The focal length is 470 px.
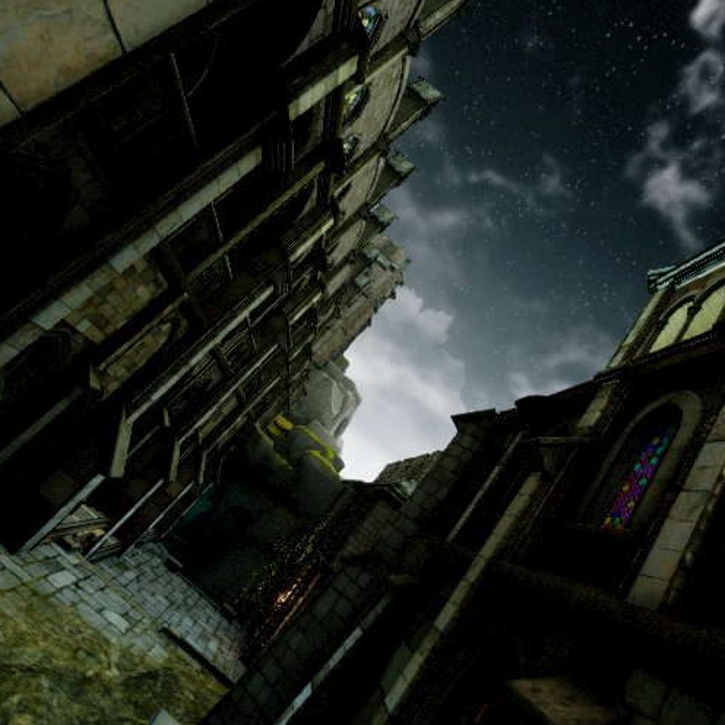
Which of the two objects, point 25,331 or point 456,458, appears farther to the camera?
point 456,458

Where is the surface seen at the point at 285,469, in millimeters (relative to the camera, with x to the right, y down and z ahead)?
(-5367, 7744, 34612)

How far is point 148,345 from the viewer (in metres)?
11.9

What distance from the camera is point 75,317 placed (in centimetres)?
876

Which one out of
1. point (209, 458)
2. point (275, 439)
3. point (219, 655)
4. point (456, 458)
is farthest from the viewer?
point (275, 439)

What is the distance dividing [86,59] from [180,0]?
549 mm

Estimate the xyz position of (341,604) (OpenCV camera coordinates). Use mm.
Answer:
(-395, 5095, 10042)

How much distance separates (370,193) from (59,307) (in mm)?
23398

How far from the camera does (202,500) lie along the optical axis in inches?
1410

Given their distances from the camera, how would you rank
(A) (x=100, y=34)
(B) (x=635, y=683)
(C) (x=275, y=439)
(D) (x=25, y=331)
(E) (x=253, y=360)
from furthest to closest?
(C) (x=275, y=439), (E) (x=253, y=360), (D) (x=25, y=331), (B) (x=635, y=683), (A) (x=100, y=34)

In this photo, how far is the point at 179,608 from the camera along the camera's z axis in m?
22.4

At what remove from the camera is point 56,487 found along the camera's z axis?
1190cm

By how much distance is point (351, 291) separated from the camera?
153ft

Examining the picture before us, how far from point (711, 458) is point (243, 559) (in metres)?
32.2

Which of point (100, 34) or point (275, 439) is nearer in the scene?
point (100, 34)

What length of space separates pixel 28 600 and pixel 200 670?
504 centimetres

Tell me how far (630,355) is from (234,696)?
11.2 m

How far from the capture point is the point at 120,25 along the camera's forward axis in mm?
2203

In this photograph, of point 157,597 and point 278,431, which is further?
point 278,431

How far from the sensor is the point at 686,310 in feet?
33.4

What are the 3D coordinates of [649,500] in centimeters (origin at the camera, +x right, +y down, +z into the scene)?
(302, 145, 468)

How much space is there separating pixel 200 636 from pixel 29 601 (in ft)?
43.3

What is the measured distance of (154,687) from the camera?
34.9ft
